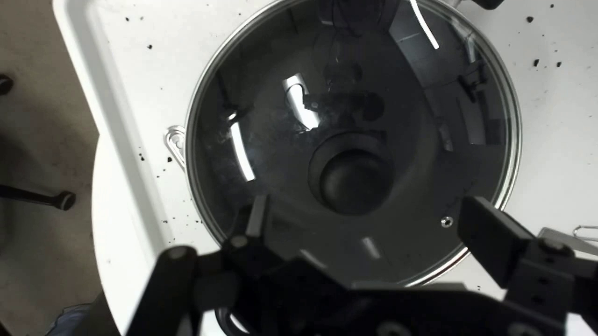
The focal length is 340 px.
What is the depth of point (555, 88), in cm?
34.5
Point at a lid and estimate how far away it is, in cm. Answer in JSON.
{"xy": [403, 68], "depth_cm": 31.1}
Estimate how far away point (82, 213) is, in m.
1.37
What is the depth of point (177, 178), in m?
0.40
